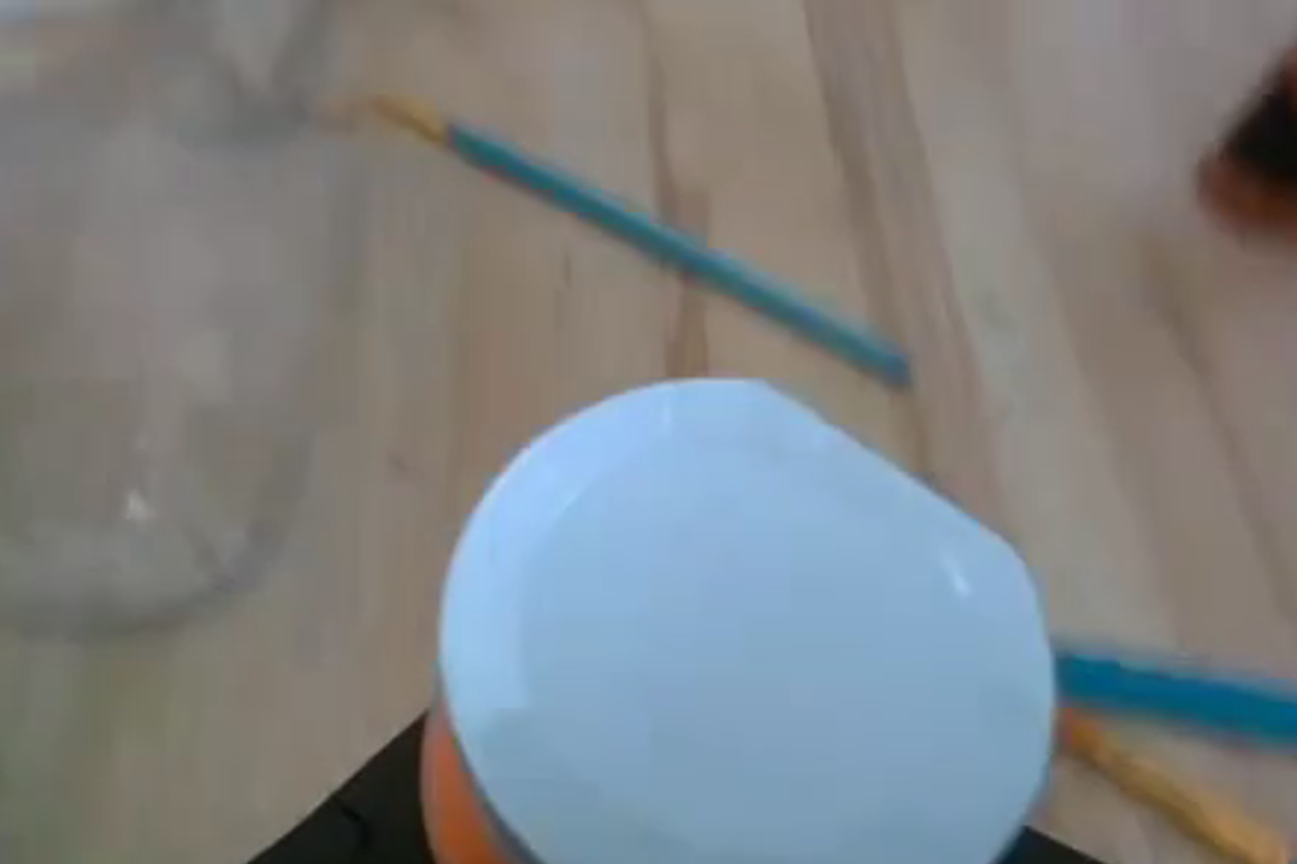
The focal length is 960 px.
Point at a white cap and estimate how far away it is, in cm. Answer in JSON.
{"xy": [747, 664], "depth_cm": 5.5}
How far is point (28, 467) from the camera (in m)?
0.20
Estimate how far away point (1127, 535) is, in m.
0.20
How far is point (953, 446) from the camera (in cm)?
20.6
